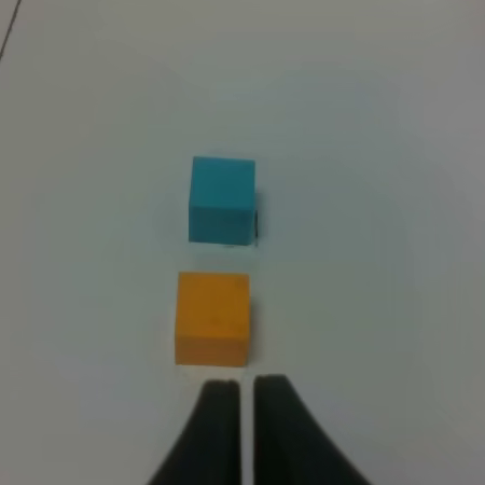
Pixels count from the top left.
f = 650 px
fingertips to the orange cube located at [213, 317], forward component along the gripper's axis only (cm)? No need to be exact. Tell me briefly.
Looks like 21 centimeters.
Is the gripper pointing at the blue cube located at [223, 199] tightly enough, meaning within 3 centimeters?
No.
How far ahead of the fingertips, along the approach axis, is the blue cube located at [223, 199] (cm)? No need to be exact. Tell me briefly.
Around 28 centimeters forward.
